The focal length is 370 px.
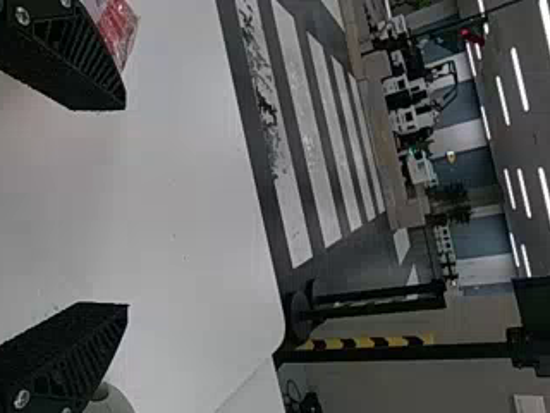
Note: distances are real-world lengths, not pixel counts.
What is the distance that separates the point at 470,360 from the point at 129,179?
2.227 meters

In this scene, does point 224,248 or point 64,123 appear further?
point 224,248

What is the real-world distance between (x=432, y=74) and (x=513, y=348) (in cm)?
1015.9

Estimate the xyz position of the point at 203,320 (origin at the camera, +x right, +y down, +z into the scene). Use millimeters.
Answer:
(-86, 137, 444)

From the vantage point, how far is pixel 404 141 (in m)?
9.526

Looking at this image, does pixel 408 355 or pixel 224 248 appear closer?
pixel 224 248

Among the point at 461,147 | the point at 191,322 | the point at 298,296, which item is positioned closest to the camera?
the point at 191,322

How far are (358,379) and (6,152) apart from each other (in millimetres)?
2406

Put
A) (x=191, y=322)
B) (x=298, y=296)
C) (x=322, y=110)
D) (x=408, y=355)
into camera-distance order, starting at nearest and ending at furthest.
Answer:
(x=191, y=322)
(x=408, y=355)
(x=298, y=296)
(x=322, y=110)

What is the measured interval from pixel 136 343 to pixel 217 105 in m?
0.365

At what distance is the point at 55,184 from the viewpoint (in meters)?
0.310

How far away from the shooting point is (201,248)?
1.539 feet

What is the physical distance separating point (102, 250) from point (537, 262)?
11657mm

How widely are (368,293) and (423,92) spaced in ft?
26.069

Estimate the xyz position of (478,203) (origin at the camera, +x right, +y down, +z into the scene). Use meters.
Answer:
(7.523, -0.098, 13.994)

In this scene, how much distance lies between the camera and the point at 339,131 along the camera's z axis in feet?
14.801

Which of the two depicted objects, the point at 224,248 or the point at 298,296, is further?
the point at 298,296

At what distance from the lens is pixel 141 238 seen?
0.383m

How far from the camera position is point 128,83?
0.408 metres

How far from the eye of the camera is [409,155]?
8.727 meters

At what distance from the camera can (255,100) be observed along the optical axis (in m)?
2.523

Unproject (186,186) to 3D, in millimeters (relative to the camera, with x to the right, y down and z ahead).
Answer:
(-111, -25, 465)

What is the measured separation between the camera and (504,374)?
6.433ft
